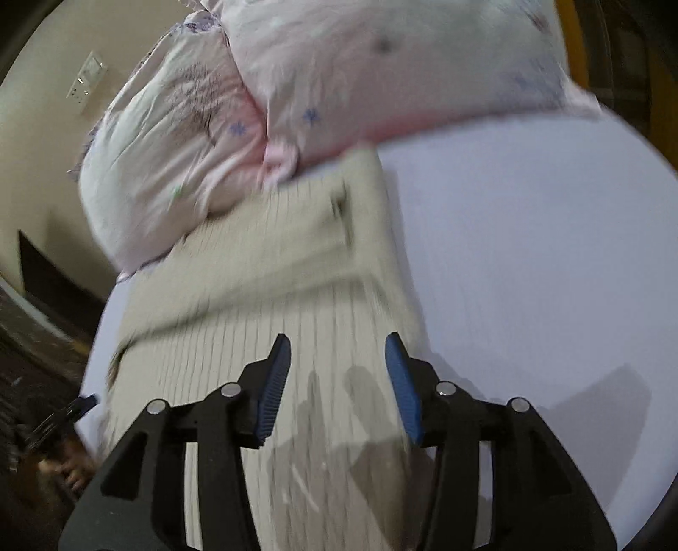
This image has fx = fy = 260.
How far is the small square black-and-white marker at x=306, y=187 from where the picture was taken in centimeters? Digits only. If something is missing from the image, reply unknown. unknown
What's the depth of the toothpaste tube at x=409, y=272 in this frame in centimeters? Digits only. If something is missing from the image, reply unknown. unknown
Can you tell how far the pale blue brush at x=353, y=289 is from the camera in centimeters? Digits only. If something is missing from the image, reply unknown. unknown
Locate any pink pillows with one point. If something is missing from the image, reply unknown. x=295, y=93
